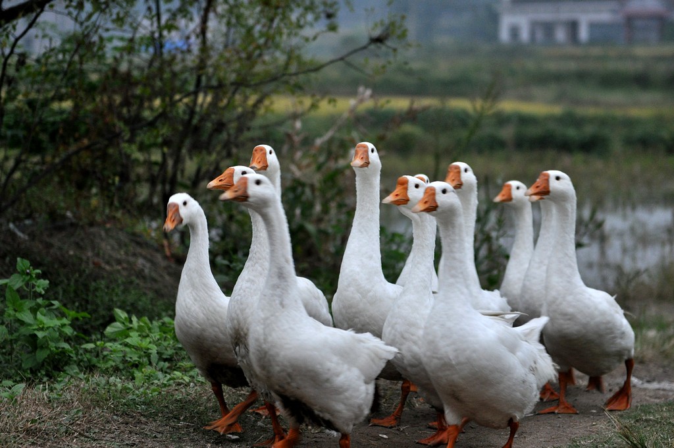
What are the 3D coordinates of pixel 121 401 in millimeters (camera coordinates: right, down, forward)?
(-1280, 1054, 9359)

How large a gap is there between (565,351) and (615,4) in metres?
59.1

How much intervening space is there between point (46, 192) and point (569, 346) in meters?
5.74

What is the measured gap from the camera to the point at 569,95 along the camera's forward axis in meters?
46.8

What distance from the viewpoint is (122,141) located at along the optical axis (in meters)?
14.9

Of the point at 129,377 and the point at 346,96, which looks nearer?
the point at 129,377

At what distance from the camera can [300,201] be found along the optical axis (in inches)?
638

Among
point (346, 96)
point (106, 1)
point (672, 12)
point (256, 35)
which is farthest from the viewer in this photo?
point (672, 12)

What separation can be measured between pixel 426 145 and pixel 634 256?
13829mm

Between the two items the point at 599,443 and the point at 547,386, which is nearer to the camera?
the point at 599,443

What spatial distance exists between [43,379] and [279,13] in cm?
595

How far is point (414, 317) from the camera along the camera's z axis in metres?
8.73

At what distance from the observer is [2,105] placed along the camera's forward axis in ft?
42.9

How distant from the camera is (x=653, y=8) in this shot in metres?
68.6

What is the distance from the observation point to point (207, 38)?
16.0m

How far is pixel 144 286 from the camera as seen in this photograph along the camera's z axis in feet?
44.0

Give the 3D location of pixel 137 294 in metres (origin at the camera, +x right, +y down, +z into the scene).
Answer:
(-1.63, 0.57, 12.87)

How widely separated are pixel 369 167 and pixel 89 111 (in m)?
5.19

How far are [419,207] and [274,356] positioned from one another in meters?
1.29

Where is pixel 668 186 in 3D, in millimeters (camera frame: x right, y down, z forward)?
(6139, -689, 29187)

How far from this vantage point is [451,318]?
26.9 feet

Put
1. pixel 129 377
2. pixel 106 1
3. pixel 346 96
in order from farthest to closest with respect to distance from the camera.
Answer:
pixel 346 96, pixel 106 1, pixel 129 377

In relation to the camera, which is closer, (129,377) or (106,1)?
(129,377)
